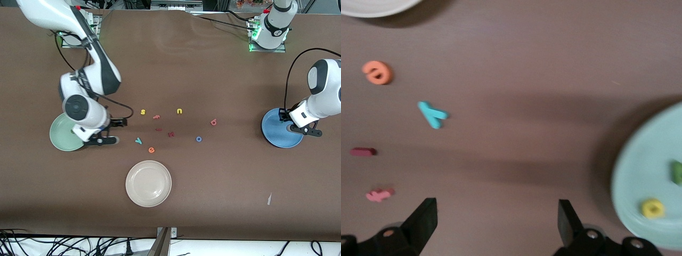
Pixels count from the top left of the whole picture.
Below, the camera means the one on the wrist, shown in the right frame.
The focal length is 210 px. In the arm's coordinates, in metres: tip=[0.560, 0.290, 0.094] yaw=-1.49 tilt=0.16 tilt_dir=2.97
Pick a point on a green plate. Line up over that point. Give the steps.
Green plate: at (639, 166)
Spot straight below the gripper: (506, 154)
Gap right in the image: about 0.163 m
Gap up in the image: about -0.012 m
Image right, in the arm's axes = (cos(yaw), sin(yaw)) = (cos(-1.49), sin(-1.49)) = (0.081, -0.997)
Image up, in the arm's axes = (-sin(yaw), cos(yaw)) = (0.997, 0.081)
Move = gap right * image right + gap up * image up = 0.163 * (0.081, -0.997) + (-0.012) * (0.997, 0.081) = (0.001, -0.163) m
Target = tip + move = (0.560, 0.290) + (0.001, -0.163) = (0.561, 0.127) m
Distance to move = sqrt(0.001^2 + (-0.163)^2) = 0.163 m
Lined up before the move (within 0.02 m)? 0.163 >= 0.02, so no
